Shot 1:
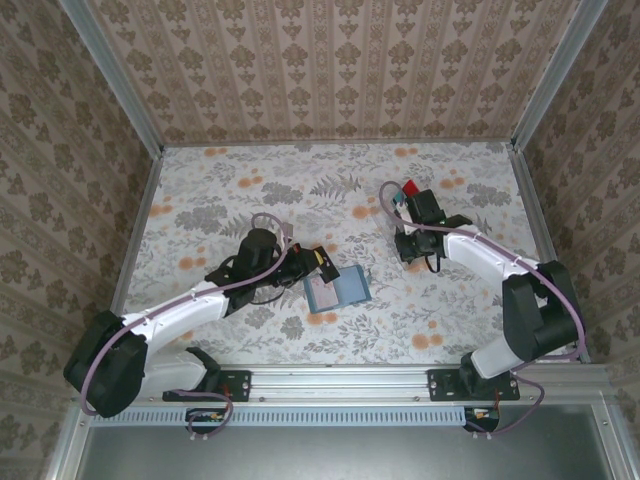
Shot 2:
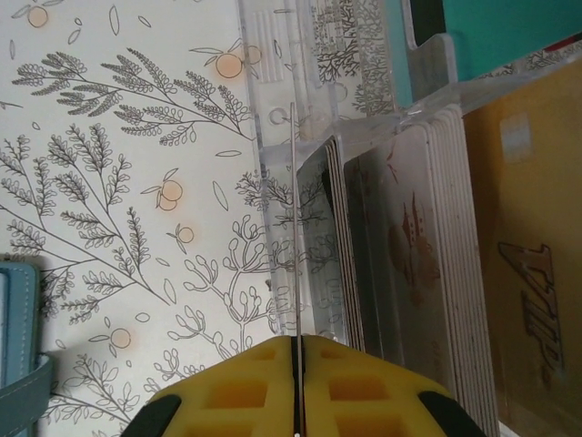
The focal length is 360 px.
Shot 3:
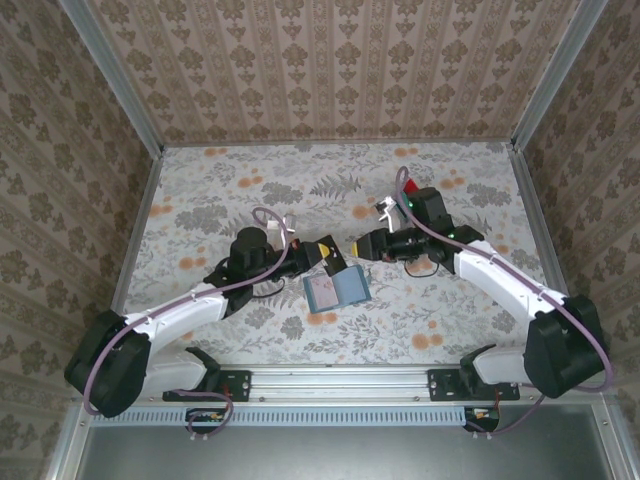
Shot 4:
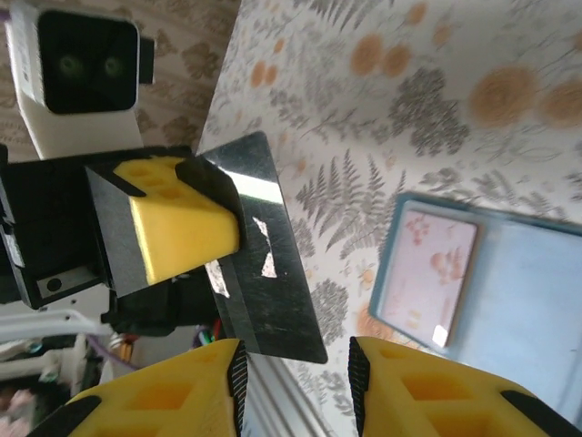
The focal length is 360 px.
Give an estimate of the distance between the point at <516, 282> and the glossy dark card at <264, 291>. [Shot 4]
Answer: 159 millimeters
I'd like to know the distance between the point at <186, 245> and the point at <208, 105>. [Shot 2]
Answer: 62 millimeters
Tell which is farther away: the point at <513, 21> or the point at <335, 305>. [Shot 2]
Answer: The point at <335, 305>
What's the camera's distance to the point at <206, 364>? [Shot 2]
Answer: 156 millimeters
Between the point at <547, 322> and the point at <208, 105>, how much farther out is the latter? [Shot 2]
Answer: 80 millimeters
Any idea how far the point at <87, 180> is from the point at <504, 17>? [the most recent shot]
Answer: 274 millimeters
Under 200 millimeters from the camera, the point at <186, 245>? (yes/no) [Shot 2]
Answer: Yes
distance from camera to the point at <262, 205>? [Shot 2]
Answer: 155 millimeters
